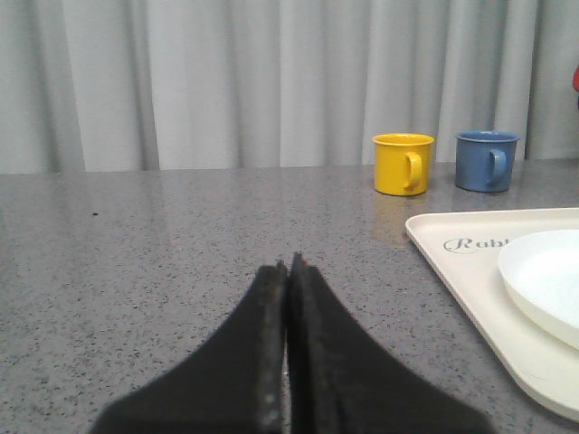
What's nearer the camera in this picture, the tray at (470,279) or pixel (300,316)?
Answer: pixel (300,316)
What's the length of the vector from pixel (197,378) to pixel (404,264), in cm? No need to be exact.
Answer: 33 cm
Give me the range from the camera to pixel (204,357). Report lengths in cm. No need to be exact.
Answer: 7 cm
